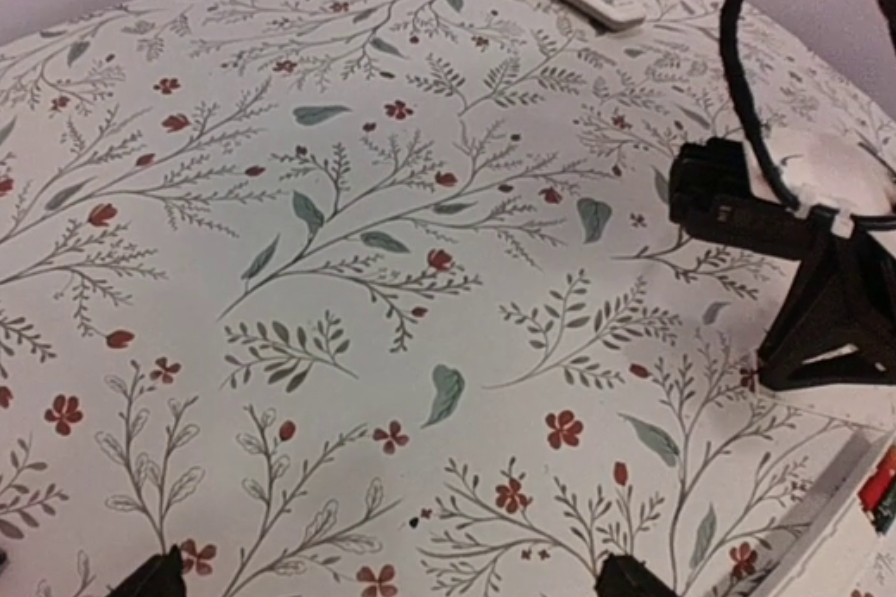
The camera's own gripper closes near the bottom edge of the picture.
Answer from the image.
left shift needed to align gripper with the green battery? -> nope
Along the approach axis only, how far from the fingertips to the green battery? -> 6.3 centimetres
